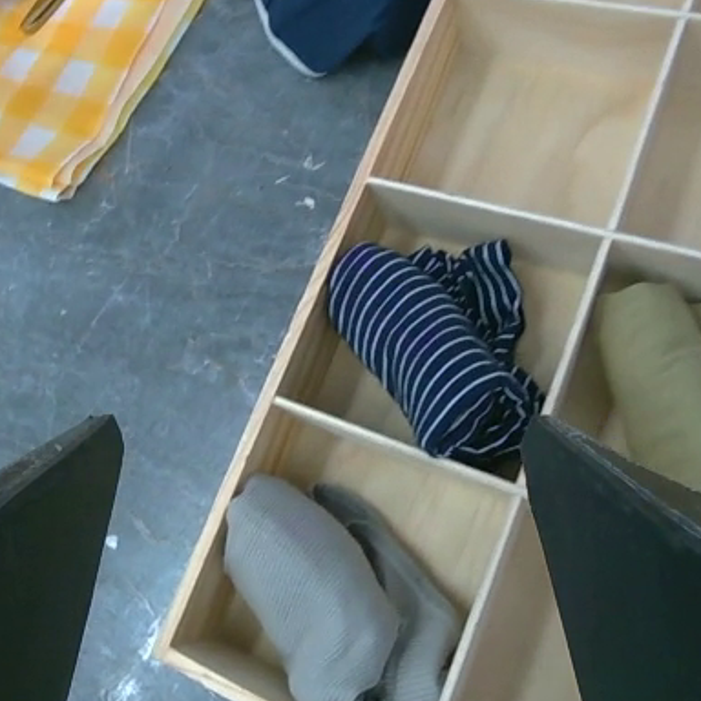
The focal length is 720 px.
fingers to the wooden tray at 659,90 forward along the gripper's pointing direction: 0.19 m.
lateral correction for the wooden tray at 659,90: Right.
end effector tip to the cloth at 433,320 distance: 0.14 m.
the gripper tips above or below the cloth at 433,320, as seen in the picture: Below.
